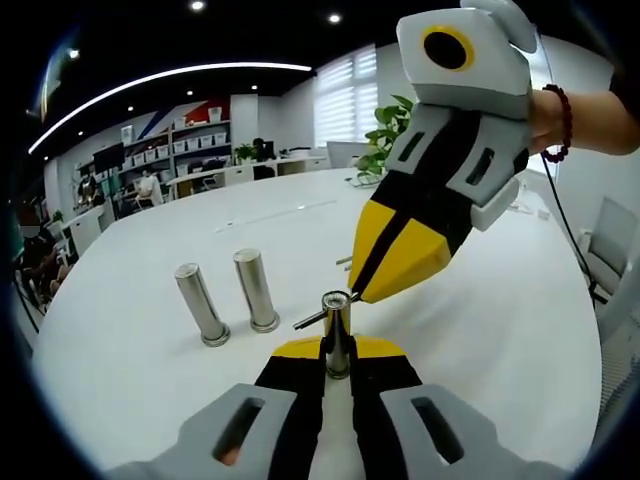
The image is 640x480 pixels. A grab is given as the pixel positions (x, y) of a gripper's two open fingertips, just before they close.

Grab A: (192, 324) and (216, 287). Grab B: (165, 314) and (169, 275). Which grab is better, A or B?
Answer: A

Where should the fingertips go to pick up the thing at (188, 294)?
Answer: [[182, 306], [220, 302]]

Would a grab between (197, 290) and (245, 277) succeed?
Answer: No

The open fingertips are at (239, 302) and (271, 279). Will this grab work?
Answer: Yes

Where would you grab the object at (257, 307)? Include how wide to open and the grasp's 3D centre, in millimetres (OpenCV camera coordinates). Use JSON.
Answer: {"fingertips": [[230, 283], [284, 298]], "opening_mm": 51, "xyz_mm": [-57, 35, 146]}

